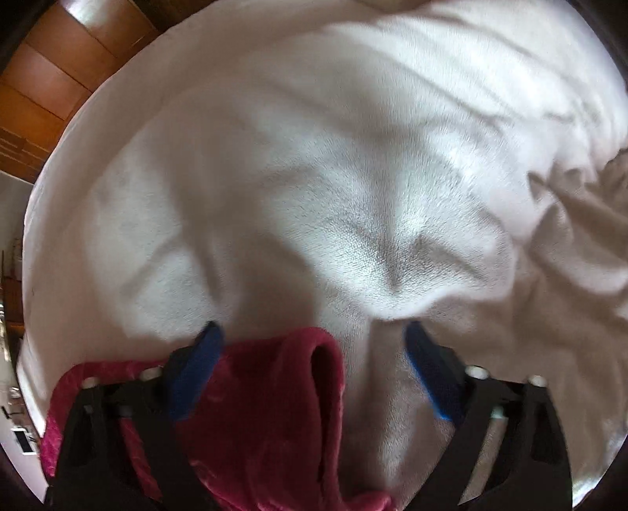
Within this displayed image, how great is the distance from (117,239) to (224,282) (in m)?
0.105

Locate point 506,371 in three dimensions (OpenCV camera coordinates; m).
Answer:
(0.120, 0.069, 0.101)

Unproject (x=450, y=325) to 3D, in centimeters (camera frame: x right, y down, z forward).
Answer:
(8.0, 3.8, 12.0)

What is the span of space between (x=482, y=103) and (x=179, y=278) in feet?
0.781

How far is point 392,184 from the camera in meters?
0.122

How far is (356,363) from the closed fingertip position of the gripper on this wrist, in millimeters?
32

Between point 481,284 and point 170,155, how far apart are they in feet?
0.720

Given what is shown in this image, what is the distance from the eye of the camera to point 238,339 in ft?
0.415

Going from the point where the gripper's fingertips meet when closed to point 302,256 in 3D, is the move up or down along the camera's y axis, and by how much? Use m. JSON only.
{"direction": "up", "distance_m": 0.038}

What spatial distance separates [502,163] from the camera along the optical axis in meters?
0.116

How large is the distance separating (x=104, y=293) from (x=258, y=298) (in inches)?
5.63

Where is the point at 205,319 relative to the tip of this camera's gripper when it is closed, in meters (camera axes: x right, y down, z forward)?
(-0.063, -0.001, 0.000)

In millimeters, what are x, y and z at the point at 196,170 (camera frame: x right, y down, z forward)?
(-72, -56, 133)

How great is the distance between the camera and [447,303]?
0.398 ft

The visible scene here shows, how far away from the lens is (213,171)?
0.131 meters

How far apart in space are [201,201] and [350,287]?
99 millimetres

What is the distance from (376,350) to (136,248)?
16.9 cm

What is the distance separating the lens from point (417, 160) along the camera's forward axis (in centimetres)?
12.0

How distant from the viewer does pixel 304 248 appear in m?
0.125

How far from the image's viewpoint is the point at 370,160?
0.122m

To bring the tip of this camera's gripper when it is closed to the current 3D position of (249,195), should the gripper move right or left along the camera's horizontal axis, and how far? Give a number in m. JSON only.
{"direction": "left", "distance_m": 0.035}

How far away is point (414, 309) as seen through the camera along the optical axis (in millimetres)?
123
